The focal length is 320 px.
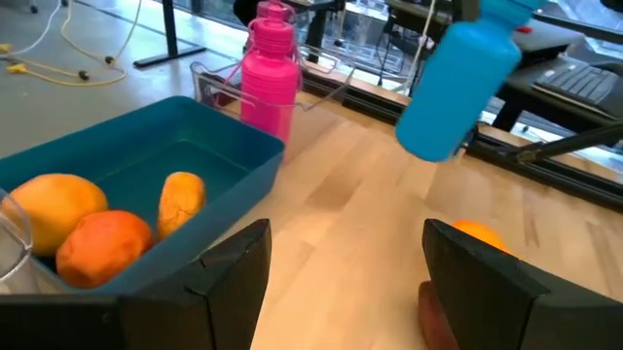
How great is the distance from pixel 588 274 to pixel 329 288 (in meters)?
0.362

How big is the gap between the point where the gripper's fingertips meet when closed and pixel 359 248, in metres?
0.282

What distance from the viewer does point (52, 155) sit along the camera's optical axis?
0.316 metres

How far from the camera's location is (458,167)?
0.565 meters

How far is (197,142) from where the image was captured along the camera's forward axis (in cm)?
47.2

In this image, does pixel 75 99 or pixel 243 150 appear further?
pixel 75 99

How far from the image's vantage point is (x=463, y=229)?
344mm

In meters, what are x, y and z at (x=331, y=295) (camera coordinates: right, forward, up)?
(0.017, 0.325, -0.121)

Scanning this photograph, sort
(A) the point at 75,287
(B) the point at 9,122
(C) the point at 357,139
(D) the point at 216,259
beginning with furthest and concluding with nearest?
(B) the point at 9,122
(C) the point at 357,139
(A) the point at 75,287
(D) the point at 216,259

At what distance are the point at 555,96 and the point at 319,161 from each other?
2.189 feet

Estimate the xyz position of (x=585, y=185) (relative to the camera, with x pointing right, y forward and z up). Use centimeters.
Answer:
(49.0, 56.5, -1.3)

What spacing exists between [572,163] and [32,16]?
4.002 m

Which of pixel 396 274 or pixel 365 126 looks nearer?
pixel 396 274

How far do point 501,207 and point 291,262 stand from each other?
359 millimetres

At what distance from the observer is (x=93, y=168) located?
1.228 ft

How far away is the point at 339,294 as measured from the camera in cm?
32.8

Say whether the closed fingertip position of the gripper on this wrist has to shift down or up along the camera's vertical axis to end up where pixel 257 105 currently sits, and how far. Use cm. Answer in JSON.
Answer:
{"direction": "up", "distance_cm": 11.5}

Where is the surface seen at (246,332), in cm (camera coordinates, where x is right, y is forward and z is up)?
(-1.8, 8.2, -4.0)

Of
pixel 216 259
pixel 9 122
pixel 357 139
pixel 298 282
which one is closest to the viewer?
pixel 216 259

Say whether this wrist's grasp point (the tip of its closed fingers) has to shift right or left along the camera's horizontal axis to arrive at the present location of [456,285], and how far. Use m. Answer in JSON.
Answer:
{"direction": "right", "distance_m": 0.028}

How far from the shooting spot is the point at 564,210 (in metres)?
0.524

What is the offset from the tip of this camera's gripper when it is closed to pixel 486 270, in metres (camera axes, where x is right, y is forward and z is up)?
(0.029, -0.038, -0.002)

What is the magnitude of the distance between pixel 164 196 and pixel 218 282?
27.9cm

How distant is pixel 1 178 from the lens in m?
0.272

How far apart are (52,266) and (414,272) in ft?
1.175

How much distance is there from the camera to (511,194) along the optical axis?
20.93 inches

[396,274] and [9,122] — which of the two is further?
[9,122]
